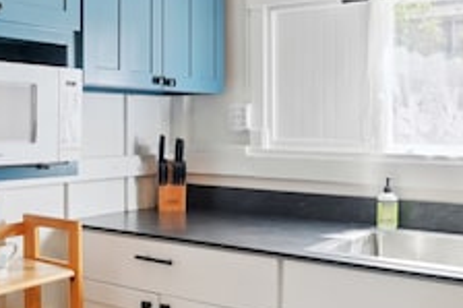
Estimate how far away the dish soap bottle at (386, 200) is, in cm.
231.8
